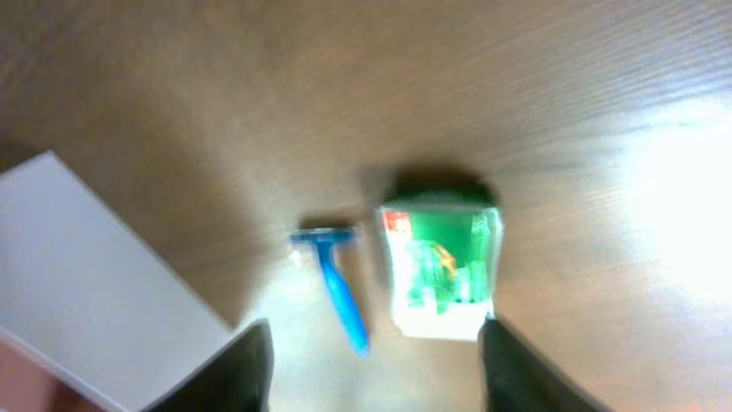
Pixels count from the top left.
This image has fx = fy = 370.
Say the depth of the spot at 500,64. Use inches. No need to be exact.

about 6 in

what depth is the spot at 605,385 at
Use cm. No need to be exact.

about 26 cm

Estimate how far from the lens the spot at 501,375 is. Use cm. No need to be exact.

about 8 cm

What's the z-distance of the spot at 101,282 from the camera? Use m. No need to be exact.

about 0.24 m

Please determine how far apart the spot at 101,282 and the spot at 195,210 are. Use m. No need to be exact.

about 0.07 m

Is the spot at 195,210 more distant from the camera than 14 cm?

yep

